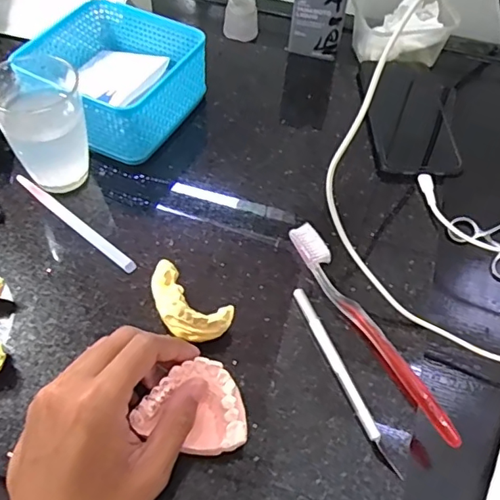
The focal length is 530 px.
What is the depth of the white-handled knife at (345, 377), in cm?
35.7
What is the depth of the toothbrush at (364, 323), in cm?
37.7
